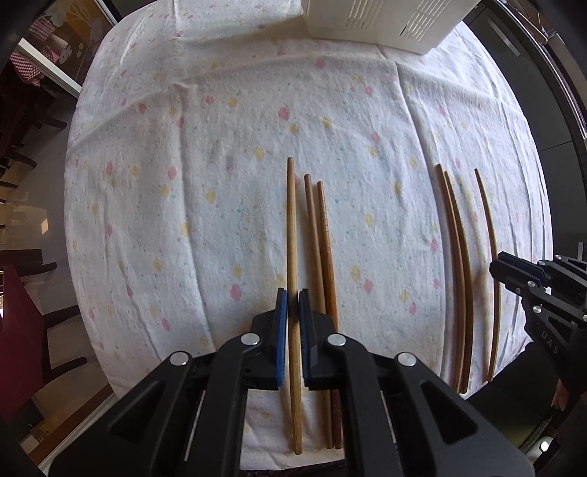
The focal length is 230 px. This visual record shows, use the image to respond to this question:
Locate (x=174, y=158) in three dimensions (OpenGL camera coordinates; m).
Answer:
(-0.082, 0.057, -0.135)

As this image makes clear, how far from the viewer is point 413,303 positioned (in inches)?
5.72

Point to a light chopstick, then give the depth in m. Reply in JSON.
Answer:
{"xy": [291, 234], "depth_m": 0.133}

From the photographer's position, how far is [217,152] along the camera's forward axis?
0.137 metres

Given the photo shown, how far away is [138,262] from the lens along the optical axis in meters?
0.133

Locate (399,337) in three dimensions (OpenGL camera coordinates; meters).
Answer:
(0.081, -0.072, -0.145)

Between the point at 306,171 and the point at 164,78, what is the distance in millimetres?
152

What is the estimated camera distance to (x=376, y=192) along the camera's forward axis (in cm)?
14.3

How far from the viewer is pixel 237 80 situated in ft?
0.446

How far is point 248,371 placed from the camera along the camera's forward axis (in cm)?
6.9

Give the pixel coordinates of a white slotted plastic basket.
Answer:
(382, 21)

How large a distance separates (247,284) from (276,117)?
4.45 inches

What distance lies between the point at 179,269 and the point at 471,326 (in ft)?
0.797

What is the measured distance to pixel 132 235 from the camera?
13.3 centimetres

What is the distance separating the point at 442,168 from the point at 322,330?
15.2cm

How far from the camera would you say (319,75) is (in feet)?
0.455
